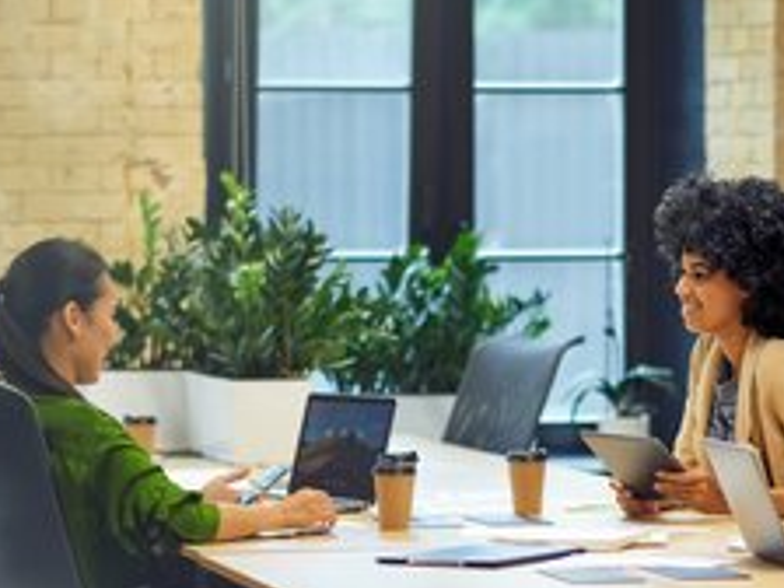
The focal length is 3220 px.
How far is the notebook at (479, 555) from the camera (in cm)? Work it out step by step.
Edge pixels: (376, 556), (575, 555)
Real size ≈ 32.2 cm
Apparent size = √((575 - 376)² + (556 - 555)²) = 199 px
Depth = focal length · real size / apparent size = 3220 · 32.2 / 199 = 521.0 cm
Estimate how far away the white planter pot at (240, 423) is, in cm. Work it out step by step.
Edge pixels: (183, 387), (312, 387)
Real size ≈ 30.3 cm
Apparent size = 312 - 183 = 129 px
Depth = focal length · real size / apparent size = 3220 · 30.3 / 129 = 756.3 cm
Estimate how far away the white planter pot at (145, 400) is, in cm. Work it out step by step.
Edge pixels: (85, 394), (187, 394)
Real size ≈ 25.4 cm
Apparent size = 187 - 85 = 102 px
Depth = focal length · real size / apparent size = 3220 · 25.4 / 102 = 801.8 cm
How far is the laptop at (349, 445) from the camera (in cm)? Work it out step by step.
Edge pixels: (367, 395), (342, 510)
Real size ≈ 22.7 cm
Apparent size = √((367 - 342)² + (510 - 395)²) = 118 px
Depth = focal length · real size / apparent size = 3220 · 22.7 / 118 = 619.4 cm
